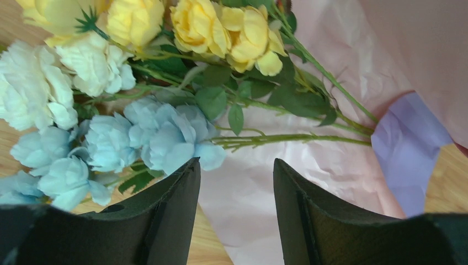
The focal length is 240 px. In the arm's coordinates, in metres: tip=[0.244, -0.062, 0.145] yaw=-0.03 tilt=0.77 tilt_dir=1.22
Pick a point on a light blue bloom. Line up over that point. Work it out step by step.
Light blue bloom: pixel (112, 154)
Spot straight below the gripper: (213, 142)
Offset right in the picture ≈ -0.082 m
Offset up in the picture ≈ -0.007 m
Picture right, in the arm's axes = (cos(yaw), sin(yaw)) = (cos(-0.03), sin(-0.03)) = (1.000, -0.030)
Picture up, in the arm's axes = (-sin(yaw), cos(yaw)) = (0.030, 1.000)
Move = offset right × picture right + offset up × picture up = -0.082 × (1.000, -0.030) + (-0.007) × (0.030, 1.000) = (-0.082, -0.005) m
Target = tip + move = (0.244, -0.062) + (-0.082, -0.005) = (0.162, -0.067) m
Length of the move = √((-0.082)² + (-0.005)²) = 0.082 m
Lined up to begin with (within 0.02 m)? 0.082 ≥ 0.02, so no
